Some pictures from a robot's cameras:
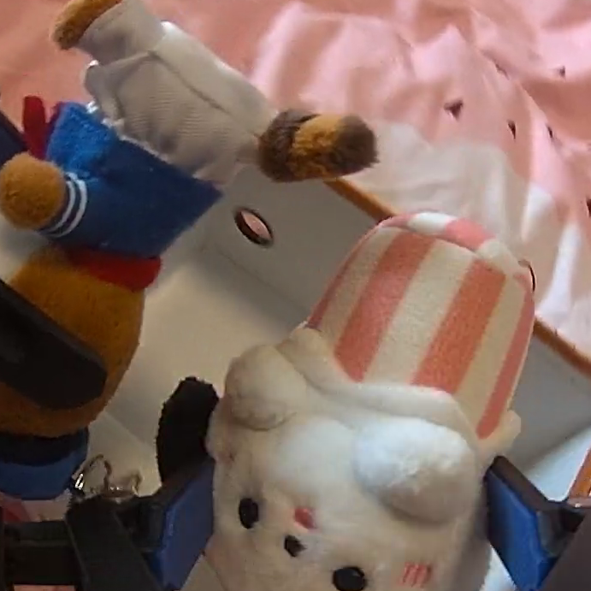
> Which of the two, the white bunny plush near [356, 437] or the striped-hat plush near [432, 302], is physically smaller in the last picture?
The striped-hat plush.
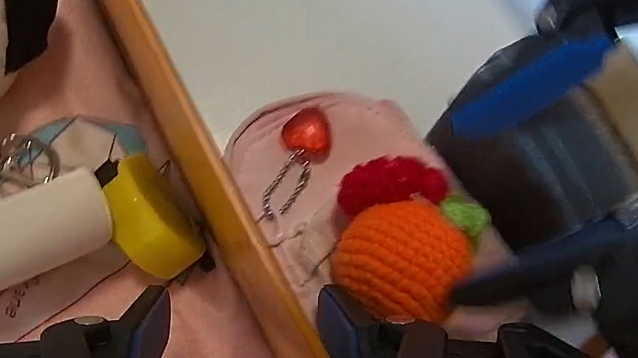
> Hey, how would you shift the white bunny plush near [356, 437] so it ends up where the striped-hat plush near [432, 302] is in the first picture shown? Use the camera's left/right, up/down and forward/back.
15mm right; 26mm up; 7mm forward.
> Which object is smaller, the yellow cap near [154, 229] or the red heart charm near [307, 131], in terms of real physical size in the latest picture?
The red heart charm.
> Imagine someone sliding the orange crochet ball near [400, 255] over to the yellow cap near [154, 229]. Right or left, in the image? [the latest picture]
Left.
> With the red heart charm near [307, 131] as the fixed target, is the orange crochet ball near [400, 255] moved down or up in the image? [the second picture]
Up.
